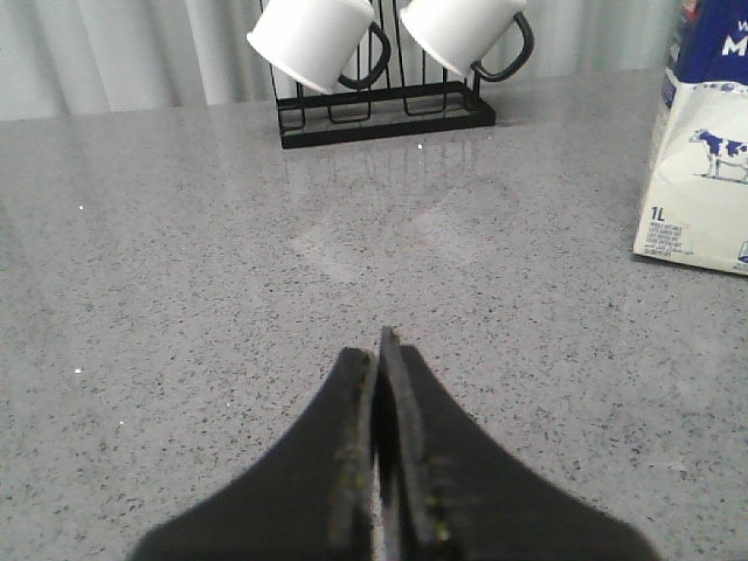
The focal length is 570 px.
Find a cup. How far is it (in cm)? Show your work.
Location: (456, 29)
Opposite edges: (415, 40), (533, 40)
Apparent size = 533 - 415 = 118 px
True size ~ 10.8 cm
Distance from the camera = focal length * true size / apparent size = 570 * 10.8 / 118 = 52.2 cm
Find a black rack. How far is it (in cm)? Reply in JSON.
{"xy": [429, 105], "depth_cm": 65.3}
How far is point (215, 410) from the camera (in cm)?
28.1
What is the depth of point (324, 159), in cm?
55.4
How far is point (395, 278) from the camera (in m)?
0.369
